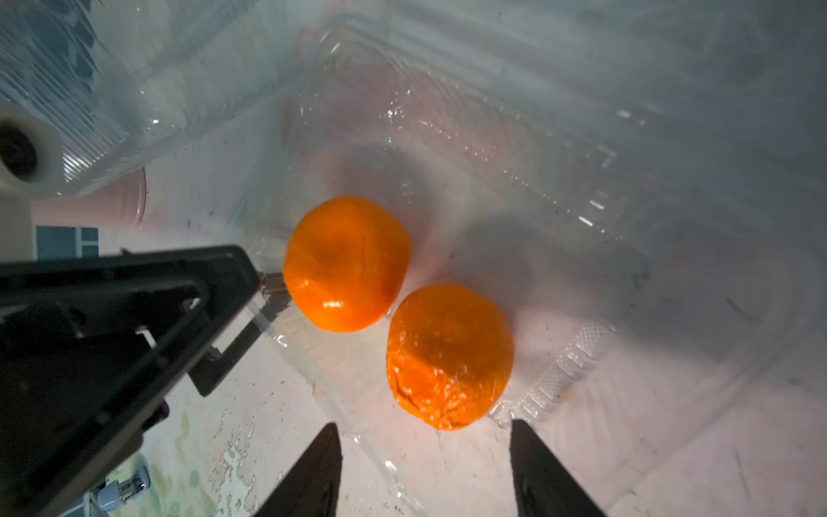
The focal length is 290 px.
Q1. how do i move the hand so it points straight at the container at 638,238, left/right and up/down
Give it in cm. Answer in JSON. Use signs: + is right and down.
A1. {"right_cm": 8.8, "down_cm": -4.6}

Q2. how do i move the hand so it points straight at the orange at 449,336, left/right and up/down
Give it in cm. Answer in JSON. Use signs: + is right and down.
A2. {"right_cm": 1.2, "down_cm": -1.7}

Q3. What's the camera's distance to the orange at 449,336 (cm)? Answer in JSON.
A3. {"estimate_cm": 11.0}

